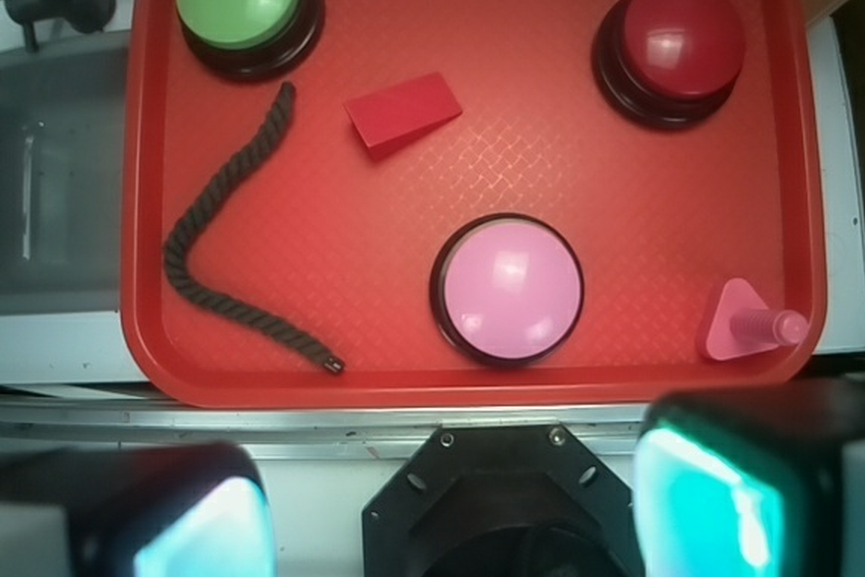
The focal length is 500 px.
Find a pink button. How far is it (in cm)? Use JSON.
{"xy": [507, 289], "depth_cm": 25.6}
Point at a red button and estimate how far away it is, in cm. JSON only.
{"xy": [686, 38], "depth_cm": 26.6}
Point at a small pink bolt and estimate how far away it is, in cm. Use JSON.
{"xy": [749, 323], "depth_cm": 26.9}
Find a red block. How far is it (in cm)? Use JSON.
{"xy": [403, 114], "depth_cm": 27.9}
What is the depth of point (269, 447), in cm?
28.1
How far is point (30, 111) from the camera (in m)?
0.291
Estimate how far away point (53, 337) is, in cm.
28.5
